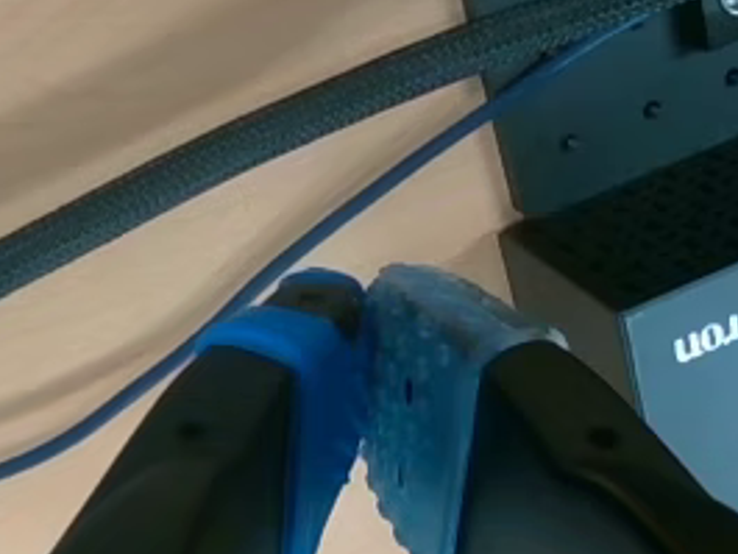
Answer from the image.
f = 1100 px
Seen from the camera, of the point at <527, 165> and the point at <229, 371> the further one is the point at <527, 165>.
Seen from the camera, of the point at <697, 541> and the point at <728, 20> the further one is the point at <728, 20>.
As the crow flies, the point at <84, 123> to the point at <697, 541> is 25.5cm.
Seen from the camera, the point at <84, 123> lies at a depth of 30.4cm.
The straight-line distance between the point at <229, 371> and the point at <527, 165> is 25.4cm.
